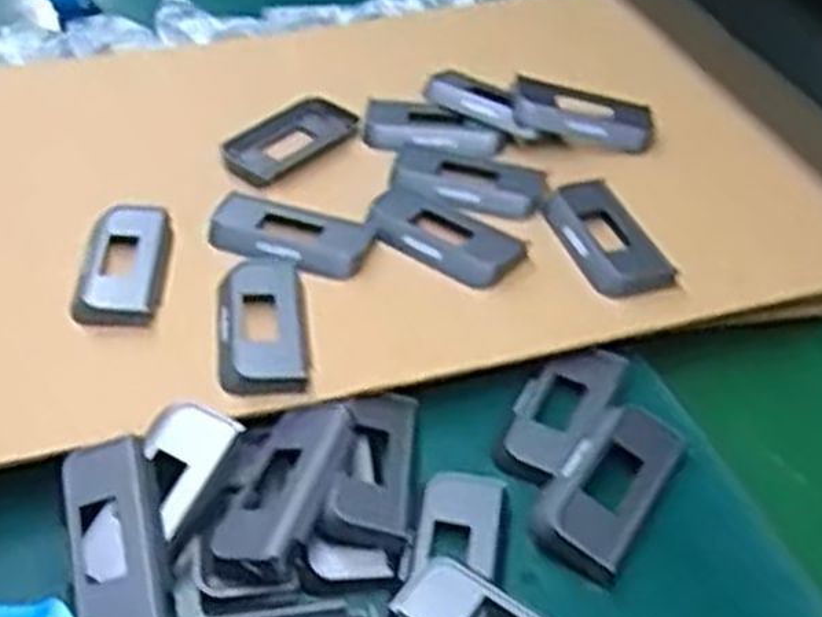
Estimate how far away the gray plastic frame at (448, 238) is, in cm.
49.7
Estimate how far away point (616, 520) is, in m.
0.40
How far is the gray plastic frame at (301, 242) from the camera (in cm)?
50.5
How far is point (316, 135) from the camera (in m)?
0.56
